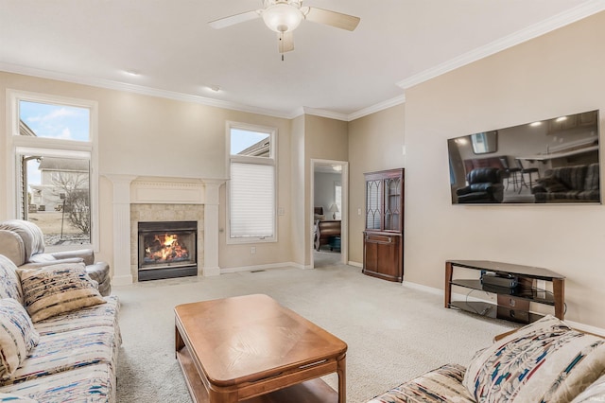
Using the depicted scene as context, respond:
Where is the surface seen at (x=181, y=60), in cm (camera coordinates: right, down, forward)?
(-157, -184, 407)

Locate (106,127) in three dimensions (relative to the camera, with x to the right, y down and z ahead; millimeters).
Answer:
(-3021, -1143, 4816)

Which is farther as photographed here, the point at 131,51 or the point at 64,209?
the point at 64,209

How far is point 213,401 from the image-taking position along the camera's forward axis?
1396mm

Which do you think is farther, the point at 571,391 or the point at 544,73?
the point at 544,73

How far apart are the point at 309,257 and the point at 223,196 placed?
2046 millimetres

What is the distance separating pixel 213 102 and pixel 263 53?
2082mm

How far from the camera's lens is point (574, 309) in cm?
310

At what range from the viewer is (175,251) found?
5488 millimetres

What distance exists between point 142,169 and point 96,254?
1.46m

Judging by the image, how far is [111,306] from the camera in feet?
7.79

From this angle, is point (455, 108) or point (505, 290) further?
point (455, 108)

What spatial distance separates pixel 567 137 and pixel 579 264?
124 centimetres

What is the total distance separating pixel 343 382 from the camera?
1689mm

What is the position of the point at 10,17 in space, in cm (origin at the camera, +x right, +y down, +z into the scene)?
(-292, -184, 313)

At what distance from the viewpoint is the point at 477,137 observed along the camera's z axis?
378 centimetres

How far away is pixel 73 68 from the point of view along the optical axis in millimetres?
4312

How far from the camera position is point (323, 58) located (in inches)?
158

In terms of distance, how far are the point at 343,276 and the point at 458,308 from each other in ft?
6.88

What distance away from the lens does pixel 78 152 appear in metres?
4.70

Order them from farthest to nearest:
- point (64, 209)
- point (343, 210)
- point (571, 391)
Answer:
point (343, 210)
point (64, 209)
point (571, 391)

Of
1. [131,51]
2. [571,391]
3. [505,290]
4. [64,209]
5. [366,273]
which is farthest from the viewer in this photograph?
[366,273]

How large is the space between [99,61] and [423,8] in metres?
3.98
